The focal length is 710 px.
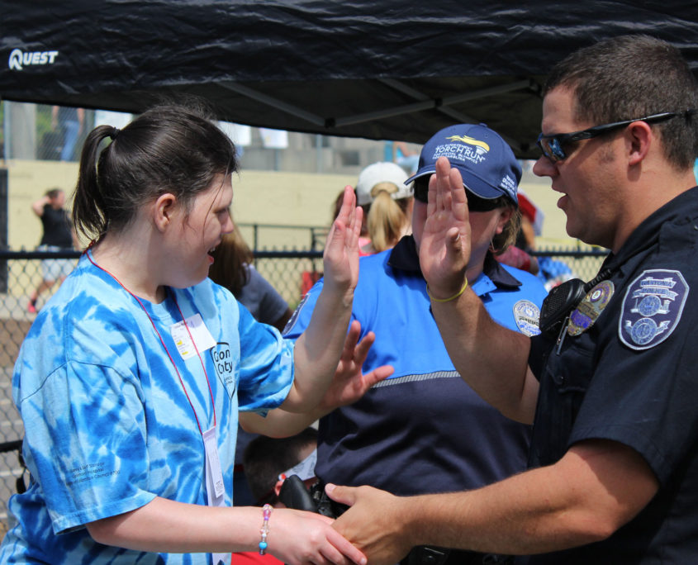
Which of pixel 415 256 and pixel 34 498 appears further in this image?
pixel 415 256

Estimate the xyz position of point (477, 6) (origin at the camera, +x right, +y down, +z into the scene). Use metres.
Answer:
(0.45, -0.97, 2.49)

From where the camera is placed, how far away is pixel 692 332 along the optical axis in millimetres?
1296

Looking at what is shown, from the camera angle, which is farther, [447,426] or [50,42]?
[50,42]

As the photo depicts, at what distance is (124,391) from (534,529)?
0.90 m

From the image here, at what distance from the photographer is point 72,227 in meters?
1.87

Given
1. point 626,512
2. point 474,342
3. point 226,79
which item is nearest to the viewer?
point 626,512

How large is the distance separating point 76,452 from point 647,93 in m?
1.44

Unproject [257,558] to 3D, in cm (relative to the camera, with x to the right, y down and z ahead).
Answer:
(-29, 88, 226)

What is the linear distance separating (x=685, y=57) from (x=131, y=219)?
1859 mm

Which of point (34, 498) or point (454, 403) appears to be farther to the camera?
point (454, 403)

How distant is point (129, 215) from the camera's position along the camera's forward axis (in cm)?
169

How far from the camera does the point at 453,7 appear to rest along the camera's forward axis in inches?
99.0

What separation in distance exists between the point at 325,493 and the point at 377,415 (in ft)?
0.89

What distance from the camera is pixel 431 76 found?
2.56 m

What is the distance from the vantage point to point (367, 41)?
259 cm

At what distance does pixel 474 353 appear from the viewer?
1.94m

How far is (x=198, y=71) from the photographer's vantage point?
2744 mm

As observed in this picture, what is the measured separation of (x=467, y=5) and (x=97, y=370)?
5.94ft

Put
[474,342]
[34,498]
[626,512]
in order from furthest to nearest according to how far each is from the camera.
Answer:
1. [474,342]
2. [34,498]
3. [626,512]

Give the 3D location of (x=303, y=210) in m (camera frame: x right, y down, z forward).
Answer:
(-1.17, -1.86, 18.19)

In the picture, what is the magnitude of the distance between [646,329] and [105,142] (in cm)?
143

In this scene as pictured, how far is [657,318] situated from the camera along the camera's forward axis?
1.33 meters
